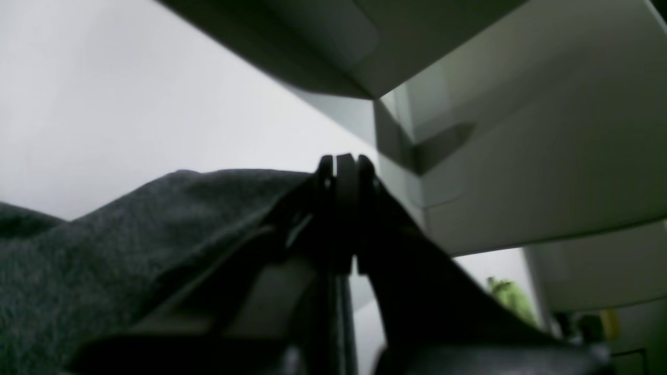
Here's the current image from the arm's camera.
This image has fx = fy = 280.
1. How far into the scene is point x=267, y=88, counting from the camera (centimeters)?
37.2
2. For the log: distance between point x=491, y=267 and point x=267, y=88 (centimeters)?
70.3
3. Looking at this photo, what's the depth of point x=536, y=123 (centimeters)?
46.5
